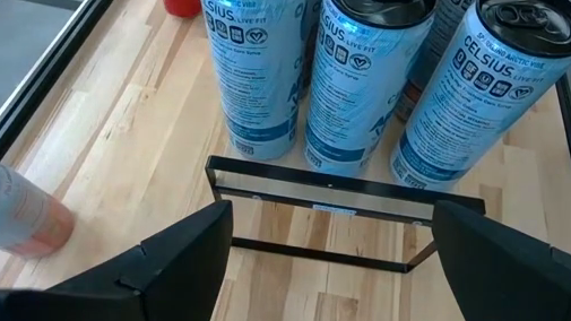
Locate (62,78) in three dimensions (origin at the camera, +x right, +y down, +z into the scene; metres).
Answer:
(-0.311, -0.115, 0.523)

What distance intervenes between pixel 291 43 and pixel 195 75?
36.3 centimetres

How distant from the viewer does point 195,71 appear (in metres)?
0.536

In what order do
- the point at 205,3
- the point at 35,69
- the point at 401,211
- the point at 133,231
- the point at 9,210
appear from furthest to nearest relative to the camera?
the point at 35,69
the point at 133,231
the point at 9,210
the point at 401,211
the point at 205,3

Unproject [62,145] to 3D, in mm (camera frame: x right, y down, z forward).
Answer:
(-280, -20, 472)

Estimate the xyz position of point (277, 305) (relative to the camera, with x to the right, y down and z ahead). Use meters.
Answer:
(-0.008, 0.151, 0.385)

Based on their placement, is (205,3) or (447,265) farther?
(205,3)

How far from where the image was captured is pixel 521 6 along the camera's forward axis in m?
0.171

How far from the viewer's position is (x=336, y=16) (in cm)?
17.1

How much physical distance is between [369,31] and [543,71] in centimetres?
8.2

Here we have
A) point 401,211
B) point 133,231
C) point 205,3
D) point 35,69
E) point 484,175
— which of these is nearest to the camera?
point 205,3

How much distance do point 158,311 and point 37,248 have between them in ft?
1.290

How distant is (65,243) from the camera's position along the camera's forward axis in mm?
412

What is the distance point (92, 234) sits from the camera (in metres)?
0.418

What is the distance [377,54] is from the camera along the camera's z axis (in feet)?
0.567

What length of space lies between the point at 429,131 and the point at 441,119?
0.018 meters

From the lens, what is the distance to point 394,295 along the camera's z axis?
1.284ft

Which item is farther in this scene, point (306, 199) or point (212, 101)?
point (212, 101)

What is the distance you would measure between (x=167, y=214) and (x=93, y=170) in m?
0.113

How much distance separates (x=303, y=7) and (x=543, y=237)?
421mm

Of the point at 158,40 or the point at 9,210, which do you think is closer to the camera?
the point at 9,210

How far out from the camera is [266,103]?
234mm

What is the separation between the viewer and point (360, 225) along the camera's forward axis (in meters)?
0.429
